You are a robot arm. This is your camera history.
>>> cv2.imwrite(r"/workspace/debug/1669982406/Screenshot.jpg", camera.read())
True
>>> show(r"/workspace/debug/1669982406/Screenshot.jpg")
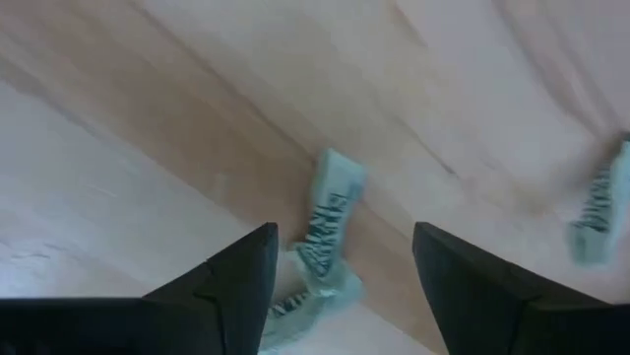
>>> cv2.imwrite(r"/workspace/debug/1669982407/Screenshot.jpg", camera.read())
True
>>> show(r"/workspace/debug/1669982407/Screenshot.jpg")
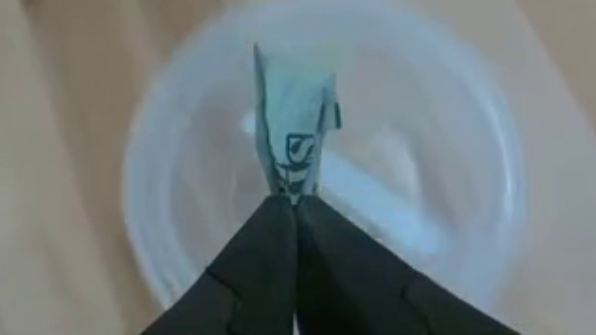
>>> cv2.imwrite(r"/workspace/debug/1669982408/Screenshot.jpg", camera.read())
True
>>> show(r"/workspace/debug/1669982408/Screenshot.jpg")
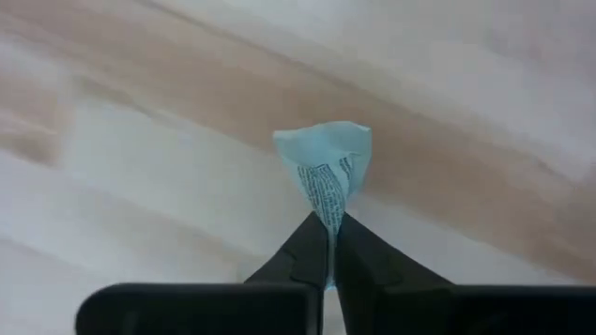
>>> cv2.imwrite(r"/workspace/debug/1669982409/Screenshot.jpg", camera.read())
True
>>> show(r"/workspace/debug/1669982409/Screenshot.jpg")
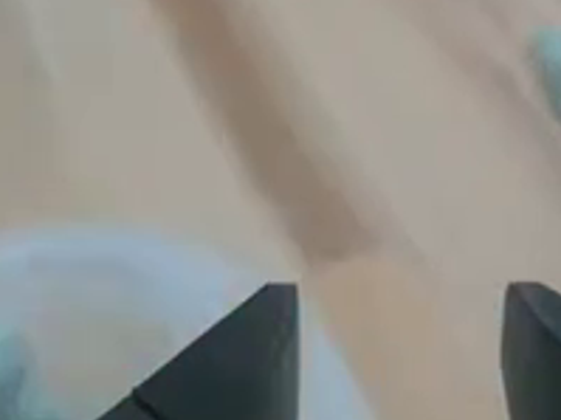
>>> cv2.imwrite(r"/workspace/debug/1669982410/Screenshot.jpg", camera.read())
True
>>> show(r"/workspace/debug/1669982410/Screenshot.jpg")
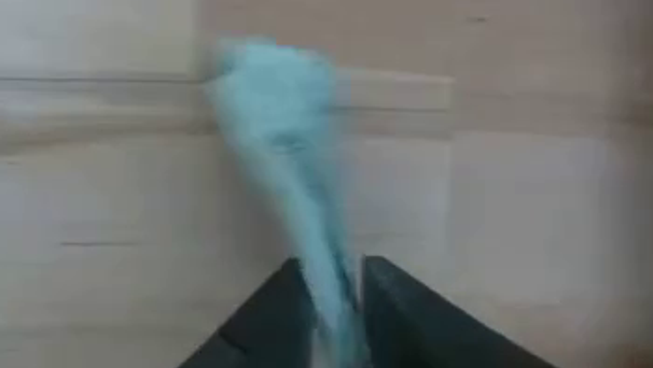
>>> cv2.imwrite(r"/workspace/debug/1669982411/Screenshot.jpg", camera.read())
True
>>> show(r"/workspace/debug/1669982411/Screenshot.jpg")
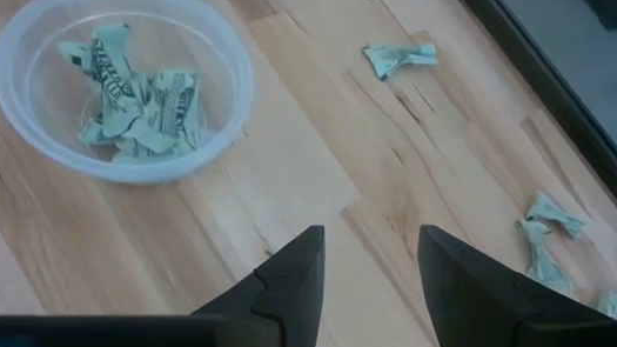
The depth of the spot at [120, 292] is 19 centimetres.
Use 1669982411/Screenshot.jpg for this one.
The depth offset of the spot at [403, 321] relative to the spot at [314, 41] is -6 centimetres.
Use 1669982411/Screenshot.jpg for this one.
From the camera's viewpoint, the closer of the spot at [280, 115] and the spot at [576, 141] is the spot at [280, 115].
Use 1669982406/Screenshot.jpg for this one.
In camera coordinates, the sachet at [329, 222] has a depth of 12 centimetres.
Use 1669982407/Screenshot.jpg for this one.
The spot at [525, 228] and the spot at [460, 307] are 15 centimetres apart.
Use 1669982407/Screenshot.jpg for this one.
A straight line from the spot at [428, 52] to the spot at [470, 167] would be 6 centimetres long.
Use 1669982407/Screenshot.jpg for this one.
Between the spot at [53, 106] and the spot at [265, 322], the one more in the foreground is the spot at [265, 322].
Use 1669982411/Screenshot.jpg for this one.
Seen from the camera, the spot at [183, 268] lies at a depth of 21 centimetres.
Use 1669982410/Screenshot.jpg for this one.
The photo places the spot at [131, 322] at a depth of 11 centimetres.
